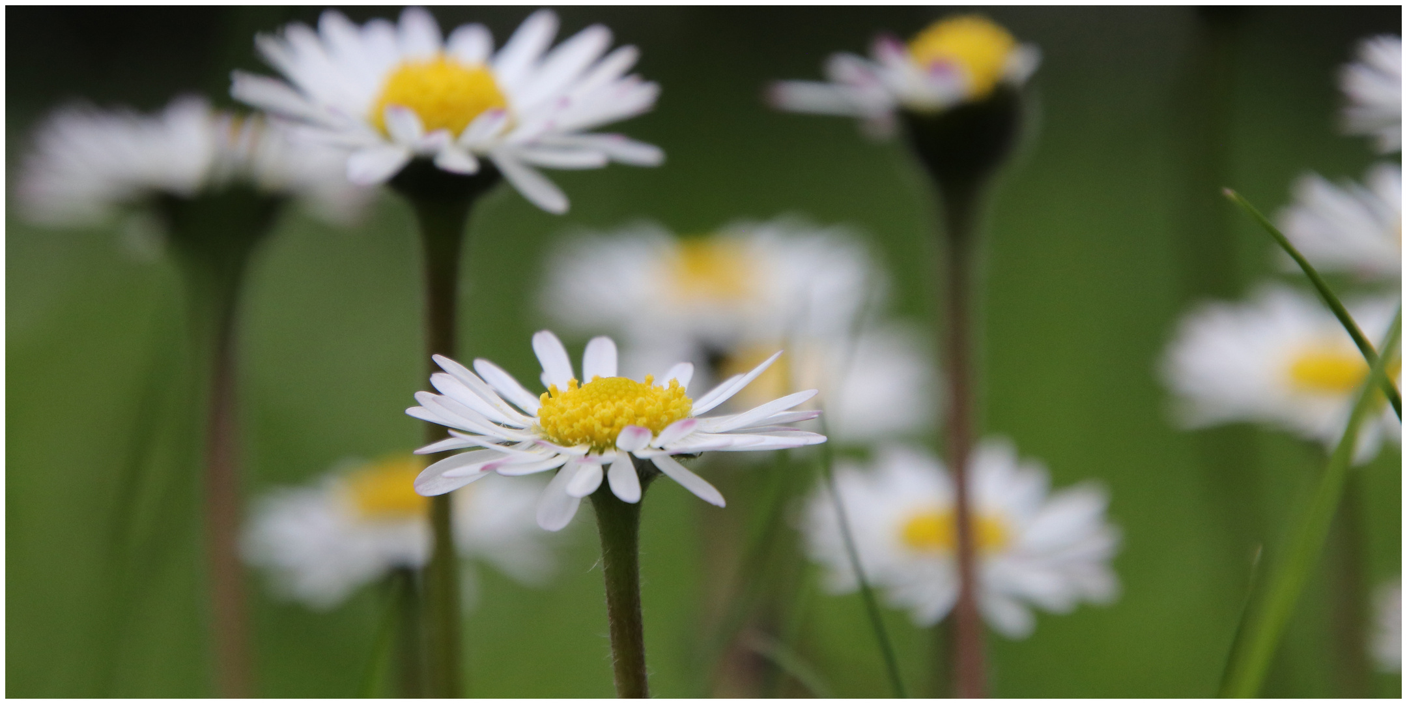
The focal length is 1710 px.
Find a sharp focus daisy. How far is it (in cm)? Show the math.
Location: (591, 427)
Endpoints: (408, 412), (822, 435)
Size in the image = √((822 − 408)² + (435 − 412)²) = 415 px
Physical size ≈ 1.9 cm
Depth = focal length × physical size / size in the image = 1710 × 1.9 / 415 = 7.8 cm
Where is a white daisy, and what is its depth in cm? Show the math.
Location: (454, 96)
Endpoints: (235, 75), (649, 109)
Size in the image = √((649 − 235)² + (109 − 75)²) = 415 px
Physical size ≈ 2.6 cm
Depth = focal length × physical size / size in the image = 1710 × 2.6 / 415 = 10.7 cm
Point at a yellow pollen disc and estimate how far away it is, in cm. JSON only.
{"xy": [610, 410], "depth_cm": 8.0}
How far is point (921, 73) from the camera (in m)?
0.120
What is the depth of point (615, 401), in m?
0.081
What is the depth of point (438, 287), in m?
0.100
